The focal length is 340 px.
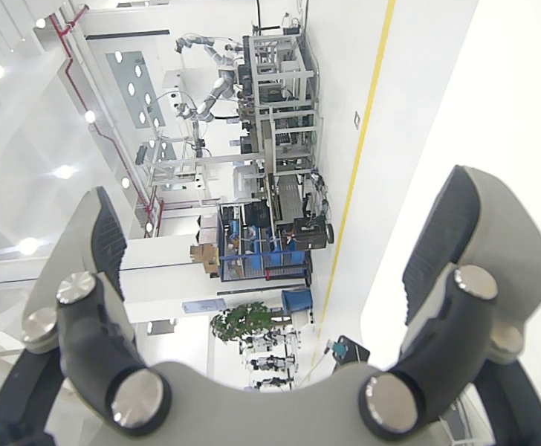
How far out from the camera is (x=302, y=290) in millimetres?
6036

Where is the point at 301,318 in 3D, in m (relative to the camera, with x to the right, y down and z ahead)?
(0.531, 1.569, 6.116)

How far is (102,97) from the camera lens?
5371 millimetres

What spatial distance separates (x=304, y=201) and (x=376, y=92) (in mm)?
2674

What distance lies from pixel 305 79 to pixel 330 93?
1.784 feet

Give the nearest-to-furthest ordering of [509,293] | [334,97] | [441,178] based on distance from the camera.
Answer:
[509,293] → [441,178] → [334,97]

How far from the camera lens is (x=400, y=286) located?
60.2 cm

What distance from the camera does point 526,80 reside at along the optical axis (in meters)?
0.251

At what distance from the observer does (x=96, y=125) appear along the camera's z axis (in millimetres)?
5634

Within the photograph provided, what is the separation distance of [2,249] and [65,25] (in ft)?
10.800

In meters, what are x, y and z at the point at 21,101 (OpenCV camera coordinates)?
(-3.035, -1.498, 3.803)

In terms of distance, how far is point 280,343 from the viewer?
6.957 m

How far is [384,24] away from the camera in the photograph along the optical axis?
1.974 m

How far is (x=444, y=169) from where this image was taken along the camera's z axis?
39.6 centimetres

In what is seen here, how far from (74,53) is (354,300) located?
5238 mm

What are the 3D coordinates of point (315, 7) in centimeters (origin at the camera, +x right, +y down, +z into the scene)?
(52.2, -250.3, 343.7)

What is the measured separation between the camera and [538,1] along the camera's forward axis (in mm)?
223

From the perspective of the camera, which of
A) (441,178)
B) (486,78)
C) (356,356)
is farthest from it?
(356,356)

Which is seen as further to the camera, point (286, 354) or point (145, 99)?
point (286, 354)

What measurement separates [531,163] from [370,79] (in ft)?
7.841

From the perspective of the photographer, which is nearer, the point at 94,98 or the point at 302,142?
the point at 302,142

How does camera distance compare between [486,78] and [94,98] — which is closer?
[486,78]

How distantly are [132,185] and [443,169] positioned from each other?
6.790m
